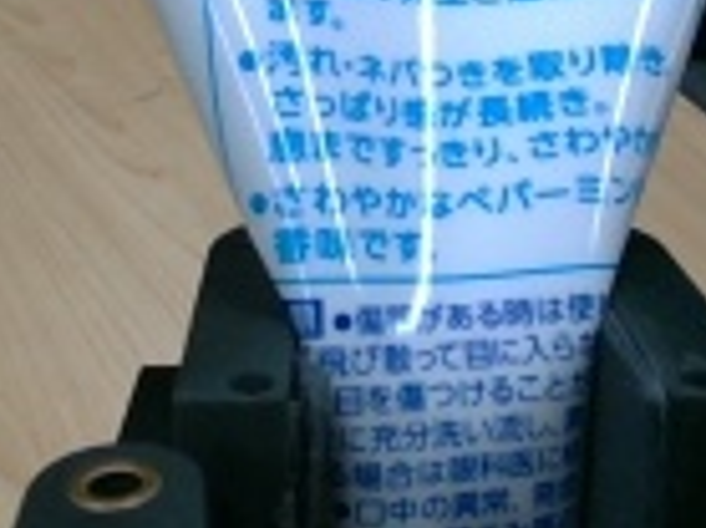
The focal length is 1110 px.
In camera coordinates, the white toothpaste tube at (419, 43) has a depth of 8.3 cm.
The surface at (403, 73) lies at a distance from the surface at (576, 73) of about 1.3 cm.
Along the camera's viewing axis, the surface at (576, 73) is 8.5 cm out.
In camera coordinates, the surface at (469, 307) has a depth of 8.5 cm.
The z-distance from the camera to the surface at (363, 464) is 8.6 cm.
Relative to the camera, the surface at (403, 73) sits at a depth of 8.3 cm.
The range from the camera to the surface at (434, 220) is 8.4 cm.
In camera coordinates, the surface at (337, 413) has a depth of 8.6 cm.
